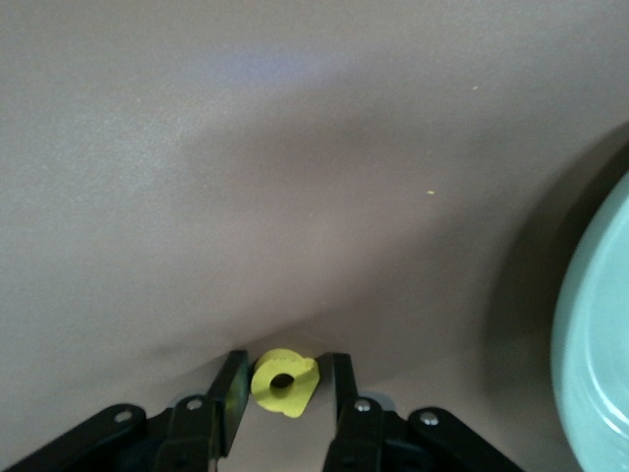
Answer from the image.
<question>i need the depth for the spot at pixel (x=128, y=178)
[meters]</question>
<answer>Its depth is about 0.138 meters.</answer>
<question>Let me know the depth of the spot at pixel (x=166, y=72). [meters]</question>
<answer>It's 0.131 meters away.</answer>
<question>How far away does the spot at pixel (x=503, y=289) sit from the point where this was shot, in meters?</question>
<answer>Depth: 0.155 meters.</answer>
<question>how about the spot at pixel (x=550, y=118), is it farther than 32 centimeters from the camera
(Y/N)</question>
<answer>N</answer>
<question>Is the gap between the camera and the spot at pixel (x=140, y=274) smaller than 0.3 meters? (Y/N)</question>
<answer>Y</answer>
